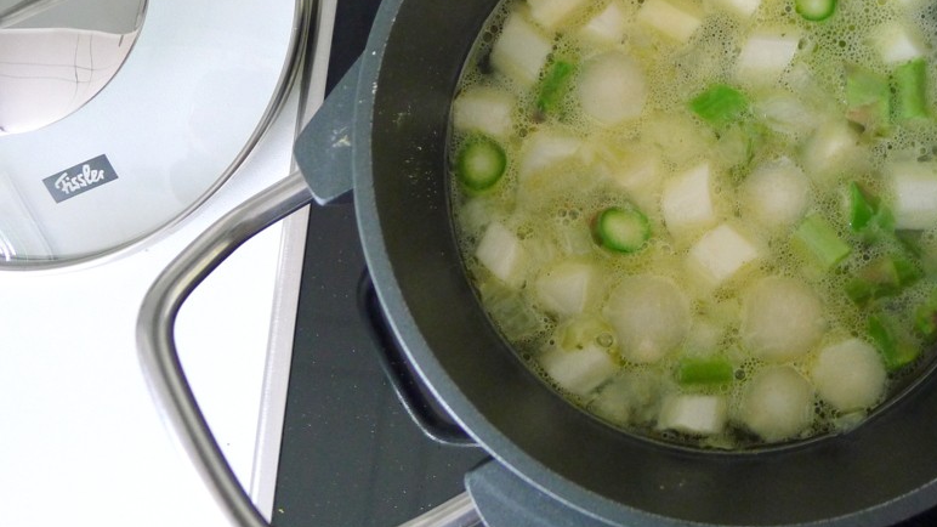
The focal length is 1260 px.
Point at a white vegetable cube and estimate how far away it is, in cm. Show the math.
Pixel: (647, 317)
Opposite edges: (643, 363), (651, 275)
Size in the image = sqrt((651 - 643)^2 + (363 - 275)^2) = 88 px
Real size ≈ 2.8 cm
Distance from the camera = focal length * real size / size in the image = 1260 * 2.8 / 88 = 40.1 cm
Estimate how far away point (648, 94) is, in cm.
40.3
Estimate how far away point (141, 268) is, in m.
0.412
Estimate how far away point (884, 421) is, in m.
0.391
